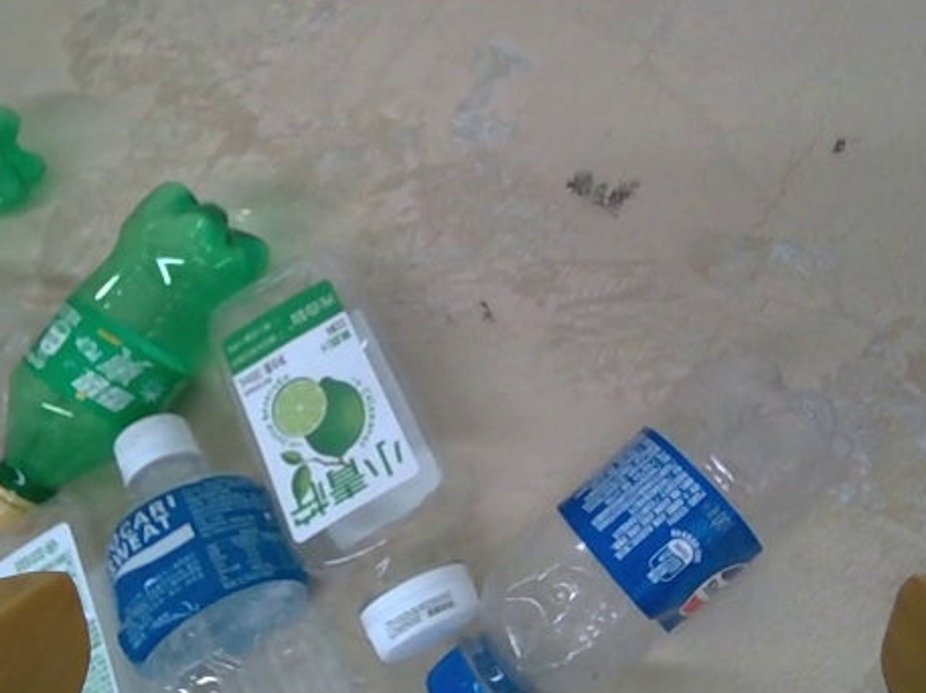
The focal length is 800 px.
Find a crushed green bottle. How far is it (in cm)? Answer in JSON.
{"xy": [118, 349], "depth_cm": 32.0}
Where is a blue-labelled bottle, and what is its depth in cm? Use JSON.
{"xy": [645, 552], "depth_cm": 23.8}
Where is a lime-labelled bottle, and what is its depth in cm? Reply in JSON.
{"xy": [321, 420], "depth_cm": 29.9}
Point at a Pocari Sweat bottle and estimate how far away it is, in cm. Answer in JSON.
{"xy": [207, 582], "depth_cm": 26.4}
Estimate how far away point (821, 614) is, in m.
0.27
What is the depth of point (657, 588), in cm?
23.6
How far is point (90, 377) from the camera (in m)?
0.32
